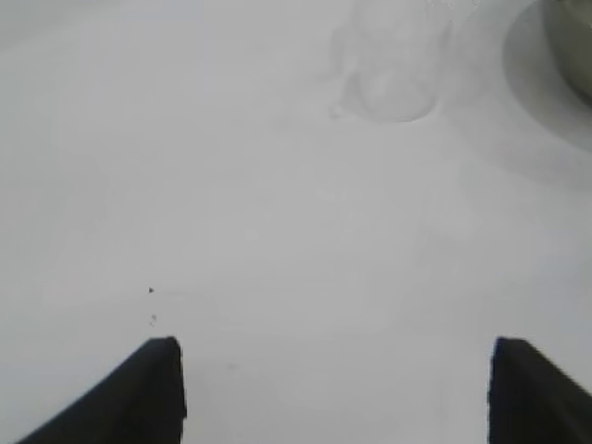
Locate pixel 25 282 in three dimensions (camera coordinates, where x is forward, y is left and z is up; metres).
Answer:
(0.429, 0.167, -0.038)

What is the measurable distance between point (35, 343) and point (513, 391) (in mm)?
353

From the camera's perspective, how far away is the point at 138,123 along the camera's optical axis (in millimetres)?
500

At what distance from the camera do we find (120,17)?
57.6cm

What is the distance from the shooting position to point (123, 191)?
463 millimetres

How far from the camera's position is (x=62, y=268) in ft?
1.416

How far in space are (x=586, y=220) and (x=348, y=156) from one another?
0.525ft

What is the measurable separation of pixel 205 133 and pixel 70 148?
0.097m

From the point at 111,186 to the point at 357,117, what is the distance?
178 mm

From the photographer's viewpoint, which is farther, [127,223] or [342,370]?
[127,223]

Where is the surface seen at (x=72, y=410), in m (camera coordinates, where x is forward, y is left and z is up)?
(0.094, 0.031, -0.026)

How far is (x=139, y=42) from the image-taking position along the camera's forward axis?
0.554m

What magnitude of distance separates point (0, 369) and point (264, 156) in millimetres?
209

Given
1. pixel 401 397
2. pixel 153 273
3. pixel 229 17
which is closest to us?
pixel 401 397

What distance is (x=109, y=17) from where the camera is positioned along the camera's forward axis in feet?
1.896

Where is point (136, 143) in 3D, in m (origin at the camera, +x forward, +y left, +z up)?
(0.488, 0.113, 0.056)

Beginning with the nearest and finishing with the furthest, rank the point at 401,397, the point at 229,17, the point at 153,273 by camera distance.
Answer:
the point at 401,397
the point at 153,273
the point at 229,17

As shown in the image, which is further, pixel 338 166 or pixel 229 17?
pixel 229 17

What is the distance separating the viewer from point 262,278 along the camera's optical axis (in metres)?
0.411

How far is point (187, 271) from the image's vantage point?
419 mm

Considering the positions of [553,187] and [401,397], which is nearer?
[401,397]

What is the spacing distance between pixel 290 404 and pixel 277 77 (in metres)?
0.258

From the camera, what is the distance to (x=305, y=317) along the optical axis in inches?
15.45
